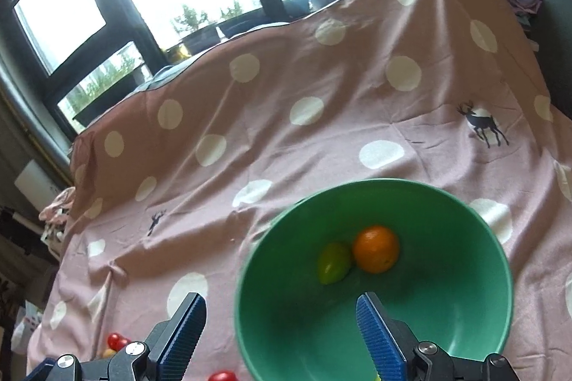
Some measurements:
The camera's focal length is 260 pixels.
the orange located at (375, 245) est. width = 4.5cm
